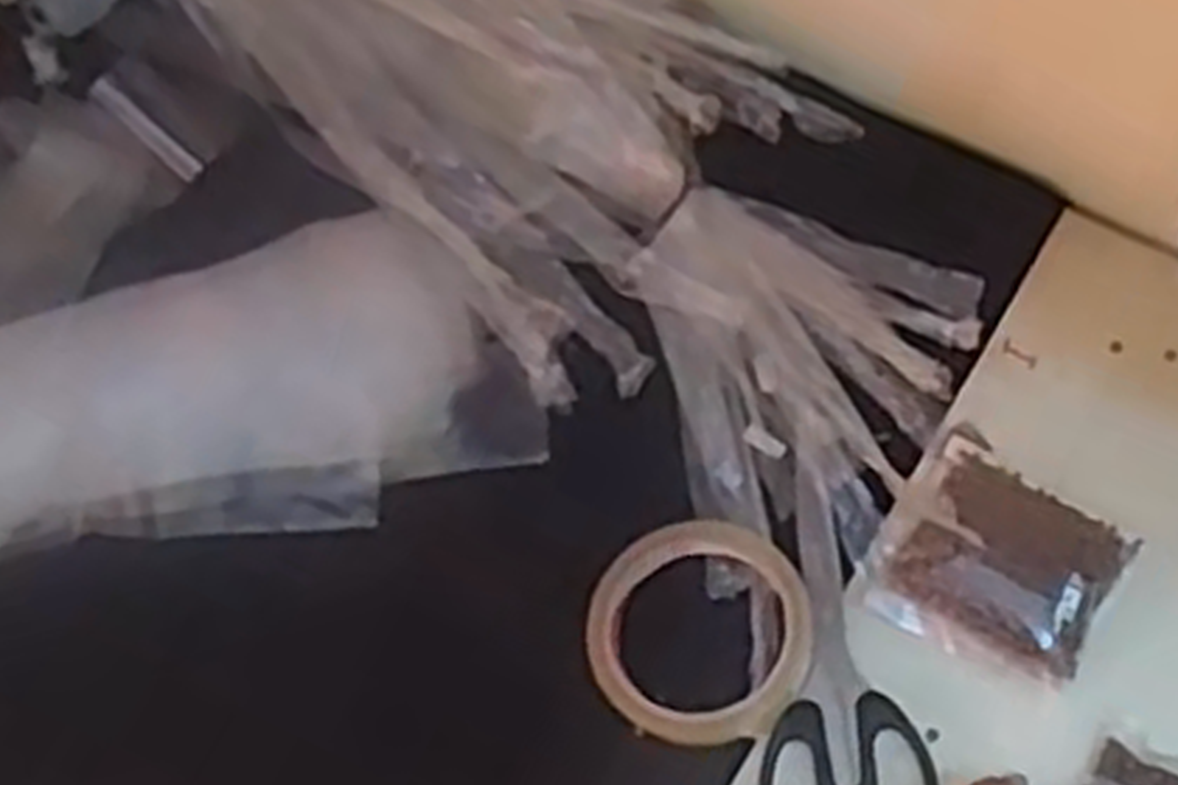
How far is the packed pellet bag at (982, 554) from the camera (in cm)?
69.0
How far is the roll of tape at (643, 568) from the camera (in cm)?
69.4
